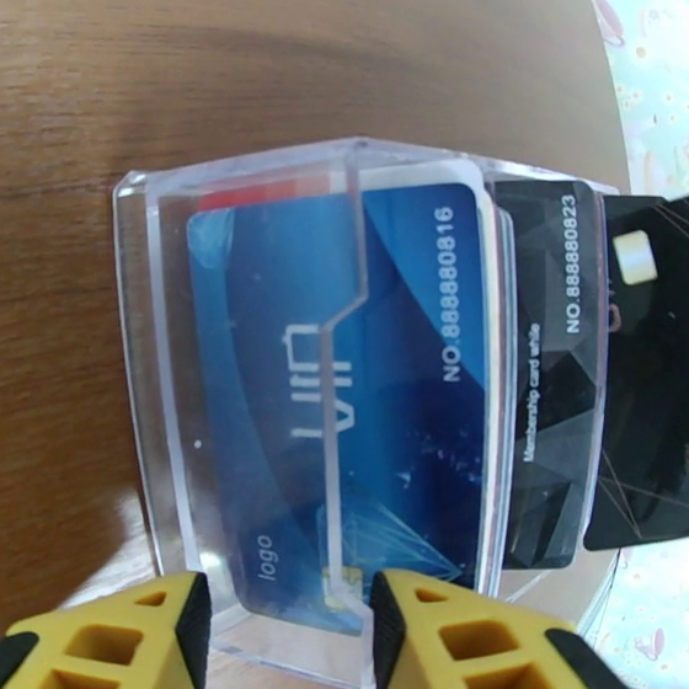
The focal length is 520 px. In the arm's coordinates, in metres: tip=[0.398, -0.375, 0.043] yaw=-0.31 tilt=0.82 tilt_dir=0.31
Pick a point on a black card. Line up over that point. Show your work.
Black card: pixel (671, 372)
Where the gripper would land: (311, 582)
Offset right in the picture ~ 0.073 m
Offset up in the picture ~ 0.038 m
Picture right, in the arm's axes = (cos(yaw), sin(yaw)) = (cos(-0.31), sin(-0.31)) = (0.952, -0.305)
Picture up, in the arm's axes = (-sin(yaw), cos(yaw)) = (0.305, 0.952)
Move = offset right * picture right + offset up * picture up = 0.073 * (0.952, -0.305) + 0.038 * (0.305, 0.952) = (0.081, 0.014) m
Target = tip + move = (0.398, -0.375) + (0.081, 0.014) = (0.479, -0.361) m
Length of the move = sqrt(0.081**2 + 0.014**2) = 0.082 m
Already lined up (within 0.02 m)? 0.082 >= 0.02, so no
